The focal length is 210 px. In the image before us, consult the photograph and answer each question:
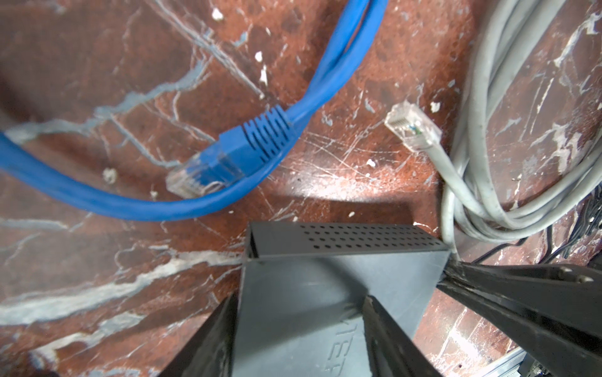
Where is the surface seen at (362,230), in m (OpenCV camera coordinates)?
(0.031, 0.019, 0.103)

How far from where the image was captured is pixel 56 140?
6.1cm

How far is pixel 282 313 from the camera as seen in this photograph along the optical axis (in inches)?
3.14

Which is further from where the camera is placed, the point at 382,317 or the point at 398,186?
the point at 398,186

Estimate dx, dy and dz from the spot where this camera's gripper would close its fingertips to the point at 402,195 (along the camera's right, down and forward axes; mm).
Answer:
(58, -47, 23)

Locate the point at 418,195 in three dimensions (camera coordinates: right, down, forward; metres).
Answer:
(0.068, 0.004, 0.121)

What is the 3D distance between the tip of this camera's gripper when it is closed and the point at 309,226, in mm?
35

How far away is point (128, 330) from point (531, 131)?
0.247 meters

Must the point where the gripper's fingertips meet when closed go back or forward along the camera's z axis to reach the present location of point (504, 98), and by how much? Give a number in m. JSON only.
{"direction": "forward", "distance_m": 0.027}

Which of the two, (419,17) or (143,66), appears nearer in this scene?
(143,66)

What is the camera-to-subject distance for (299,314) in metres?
0.083

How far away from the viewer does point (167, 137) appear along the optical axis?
70 millimetres

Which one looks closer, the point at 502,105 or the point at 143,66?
the point at 143,66

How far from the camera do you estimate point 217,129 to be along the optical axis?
7.5cm

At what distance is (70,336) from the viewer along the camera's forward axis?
0.080m

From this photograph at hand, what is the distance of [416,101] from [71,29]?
0.124 m

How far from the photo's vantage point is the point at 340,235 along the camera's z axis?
94 mm

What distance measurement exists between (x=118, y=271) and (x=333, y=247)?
0.081m

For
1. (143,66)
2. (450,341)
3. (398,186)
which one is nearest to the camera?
(143,66)

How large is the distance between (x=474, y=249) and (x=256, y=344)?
0.174 meters

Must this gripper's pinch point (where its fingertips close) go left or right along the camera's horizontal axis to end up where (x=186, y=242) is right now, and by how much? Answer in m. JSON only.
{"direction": "left", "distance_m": 0.044}

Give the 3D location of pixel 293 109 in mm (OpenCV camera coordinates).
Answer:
(-2, -23, 67)

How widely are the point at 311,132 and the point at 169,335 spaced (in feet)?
0.343

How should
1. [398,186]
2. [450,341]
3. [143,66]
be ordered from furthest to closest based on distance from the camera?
1. [450,341]
2. [398,186]
3. [143,66]

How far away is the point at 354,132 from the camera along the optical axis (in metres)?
0.094

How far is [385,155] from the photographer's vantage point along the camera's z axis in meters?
0.104

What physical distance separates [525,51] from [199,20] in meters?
0.129
